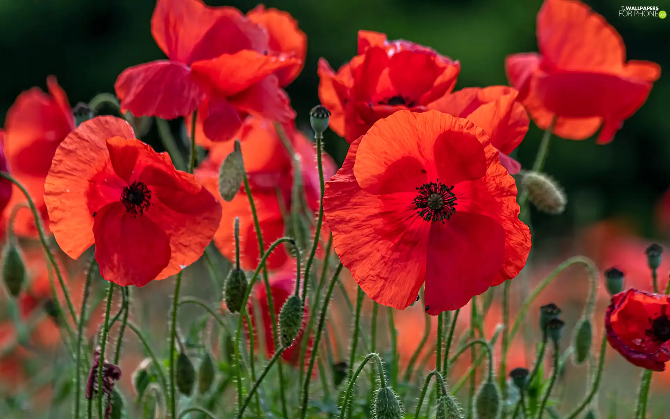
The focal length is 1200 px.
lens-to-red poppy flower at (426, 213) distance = 17.6 inches
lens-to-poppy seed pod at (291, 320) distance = 17.6 inches
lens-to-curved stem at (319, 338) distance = 18.0 inches
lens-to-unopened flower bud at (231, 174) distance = 18.6 inches
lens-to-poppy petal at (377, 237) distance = 17.2 inches
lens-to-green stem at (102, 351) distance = 17.9 inches
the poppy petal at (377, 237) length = 2.1 inches
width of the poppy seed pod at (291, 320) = 0.3 inches
